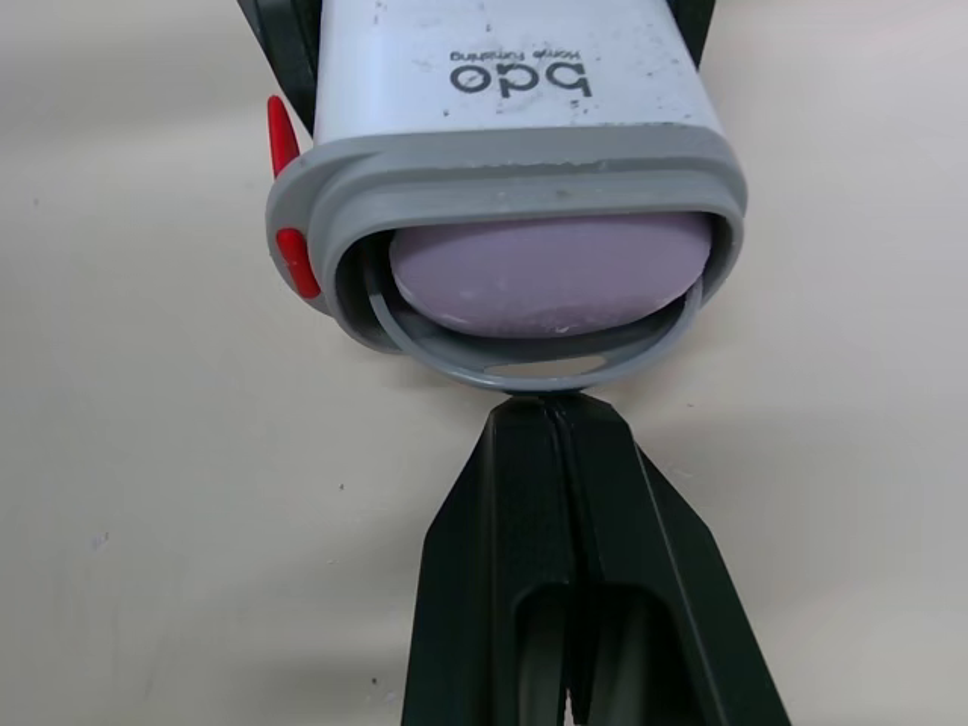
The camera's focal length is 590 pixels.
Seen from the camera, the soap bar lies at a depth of 78 millimeters.
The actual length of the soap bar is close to 42 millimeters.
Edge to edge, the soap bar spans 16 millimeters.
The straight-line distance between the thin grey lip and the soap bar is 14 millimeters.
